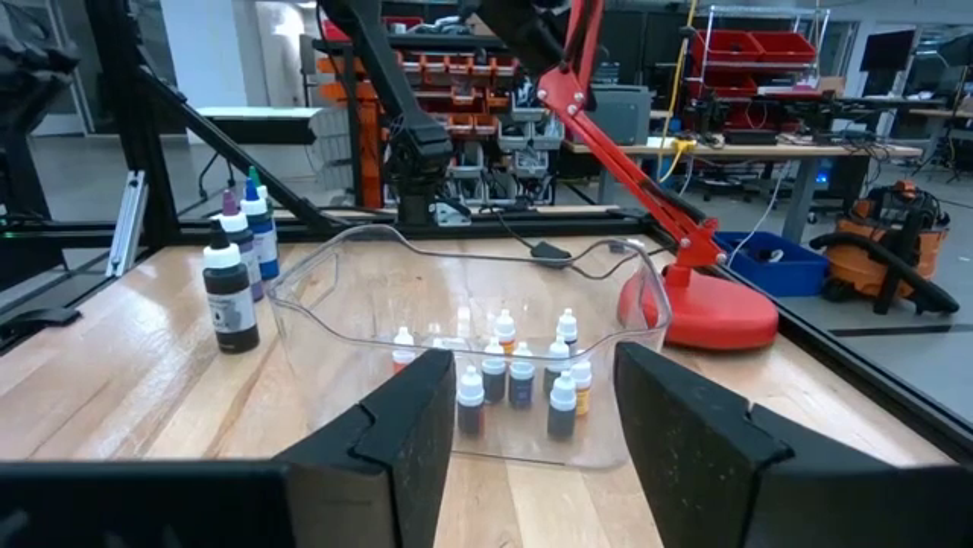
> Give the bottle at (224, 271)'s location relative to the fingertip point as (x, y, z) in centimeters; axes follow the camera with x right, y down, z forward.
(-23.7, -2.3, 30.8)
